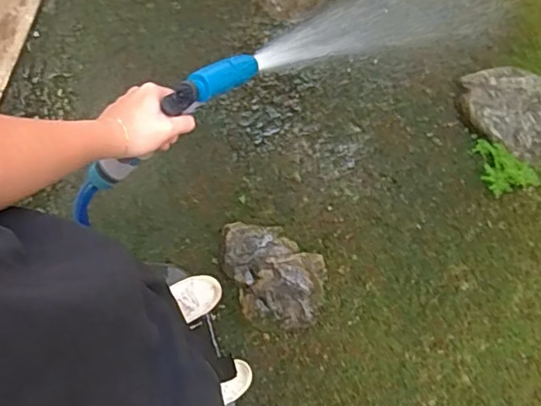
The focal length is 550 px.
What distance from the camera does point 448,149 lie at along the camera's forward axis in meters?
1.22

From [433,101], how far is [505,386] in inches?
24.24

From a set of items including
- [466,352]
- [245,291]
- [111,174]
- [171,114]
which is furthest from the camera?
[245,291]

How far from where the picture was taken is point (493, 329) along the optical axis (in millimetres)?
1045

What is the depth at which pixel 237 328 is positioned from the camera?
117.1 centimetres

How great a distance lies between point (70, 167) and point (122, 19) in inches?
38.83

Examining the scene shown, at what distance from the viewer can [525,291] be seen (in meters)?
1.06

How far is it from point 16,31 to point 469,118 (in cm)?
104.9

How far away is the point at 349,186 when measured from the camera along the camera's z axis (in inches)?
48.33

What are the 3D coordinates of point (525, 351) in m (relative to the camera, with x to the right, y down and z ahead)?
(0.469, 0.273, 1.013)

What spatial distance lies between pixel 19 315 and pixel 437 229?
41.61 inches

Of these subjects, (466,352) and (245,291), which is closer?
(466,352)

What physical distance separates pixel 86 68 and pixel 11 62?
0.17 metres

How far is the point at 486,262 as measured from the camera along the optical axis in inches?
43.68

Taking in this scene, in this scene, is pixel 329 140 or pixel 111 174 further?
pixel 329 140

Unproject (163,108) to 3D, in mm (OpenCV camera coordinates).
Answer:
(-104, -92, 538)

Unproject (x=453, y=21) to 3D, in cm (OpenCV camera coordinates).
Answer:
(41.9, -41.7, 127.3)

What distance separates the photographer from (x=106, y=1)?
4.430ft

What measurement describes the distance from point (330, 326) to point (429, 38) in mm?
689

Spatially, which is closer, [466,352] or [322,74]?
[466,352]

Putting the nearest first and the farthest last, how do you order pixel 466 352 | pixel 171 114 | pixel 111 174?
pixel 171 114 → pixel 111 174 → pixel 466 352

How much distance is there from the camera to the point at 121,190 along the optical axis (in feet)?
4.08

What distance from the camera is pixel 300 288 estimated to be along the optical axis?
1107 millimetres
